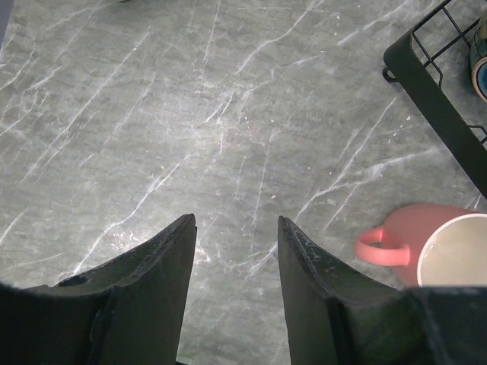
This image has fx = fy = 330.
Which side of the image is free of the pink mug, left or right?
Left
If a perception system reported the pink mug's side relative to the gripper in the camera view without error, which side would it report, right or left?
Right
